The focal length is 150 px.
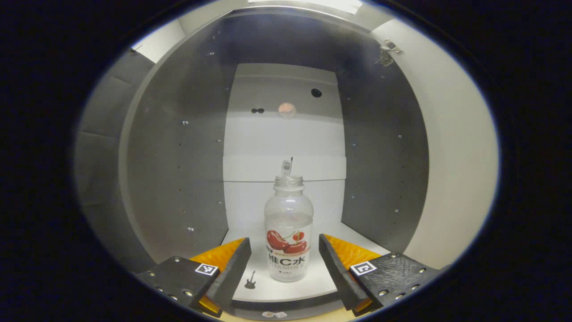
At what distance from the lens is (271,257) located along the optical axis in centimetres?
15.3

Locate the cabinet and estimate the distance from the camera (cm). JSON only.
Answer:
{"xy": [170, 170], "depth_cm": 12.6}

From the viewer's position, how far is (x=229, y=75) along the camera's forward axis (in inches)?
12.24

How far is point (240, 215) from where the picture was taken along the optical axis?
13.74 inches

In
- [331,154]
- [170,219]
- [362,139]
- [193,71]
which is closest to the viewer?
[170,219]

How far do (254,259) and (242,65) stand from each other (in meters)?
0.625

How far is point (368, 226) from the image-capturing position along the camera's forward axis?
0.268 m

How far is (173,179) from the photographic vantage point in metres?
0.132

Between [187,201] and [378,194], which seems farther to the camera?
[378,194]

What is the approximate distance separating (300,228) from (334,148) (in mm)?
313

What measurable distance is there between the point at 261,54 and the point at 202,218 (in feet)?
1.702

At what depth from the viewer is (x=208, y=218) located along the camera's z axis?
229 millimetres

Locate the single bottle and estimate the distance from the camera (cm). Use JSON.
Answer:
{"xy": [288, 230], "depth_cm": 14.4}

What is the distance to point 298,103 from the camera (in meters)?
0.392

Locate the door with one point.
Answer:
[451,156]

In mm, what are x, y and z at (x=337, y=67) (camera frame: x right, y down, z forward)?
(191, -386, 377)

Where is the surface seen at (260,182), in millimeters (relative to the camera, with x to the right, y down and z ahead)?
(-61, 59, 355)

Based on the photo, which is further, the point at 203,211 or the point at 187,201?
the point at 203,211

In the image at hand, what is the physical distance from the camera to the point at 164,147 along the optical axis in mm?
115

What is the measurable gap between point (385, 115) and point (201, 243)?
1.445ft
